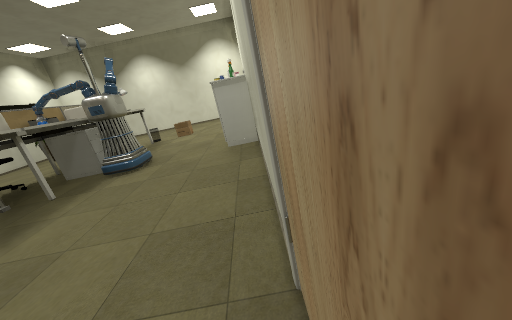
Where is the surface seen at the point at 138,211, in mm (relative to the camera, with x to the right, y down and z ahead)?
(-849, 372, 1479)

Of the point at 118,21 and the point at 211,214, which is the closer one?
the point at 211,214

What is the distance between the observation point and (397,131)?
0.222ft

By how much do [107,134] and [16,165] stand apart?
14.587 ft

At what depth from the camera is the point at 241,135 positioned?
2.75 meters

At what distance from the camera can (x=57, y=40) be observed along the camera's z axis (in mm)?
4947

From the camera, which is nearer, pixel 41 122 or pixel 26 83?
pixel 41 122

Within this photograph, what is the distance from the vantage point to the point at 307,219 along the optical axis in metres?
0.28

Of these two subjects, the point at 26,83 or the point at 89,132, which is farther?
the point at 26,83

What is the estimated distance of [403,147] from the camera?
0.218ft

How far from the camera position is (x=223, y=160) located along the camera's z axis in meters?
2.24

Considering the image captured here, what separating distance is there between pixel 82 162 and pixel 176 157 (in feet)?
4.11

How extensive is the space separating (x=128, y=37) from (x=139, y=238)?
21.740 ft

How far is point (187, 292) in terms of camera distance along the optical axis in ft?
2.50

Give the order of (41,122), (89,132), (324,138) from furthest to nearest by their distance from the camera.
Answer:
(89,132) > (41,122) > (324,138)

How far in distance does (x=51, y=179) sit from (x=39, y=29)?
11.548 feet

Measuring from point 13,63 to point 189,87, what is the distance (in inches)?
166.00

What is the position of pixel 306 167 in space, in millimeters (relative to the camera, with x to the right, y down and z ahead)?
(53, 8, 216)

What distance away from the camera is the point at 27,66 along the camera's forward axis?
17.941ft

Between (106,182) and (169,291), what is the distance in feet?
6.92

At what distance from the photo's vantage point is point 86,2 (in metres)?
3.67

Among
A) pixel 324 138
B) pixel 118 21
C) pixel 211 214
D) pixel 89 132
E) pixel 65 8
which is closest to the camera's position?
pixel 324 138

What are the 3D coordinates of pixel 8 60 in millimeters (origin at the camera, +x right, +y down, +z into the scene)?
(-6105, -2454, 5048)
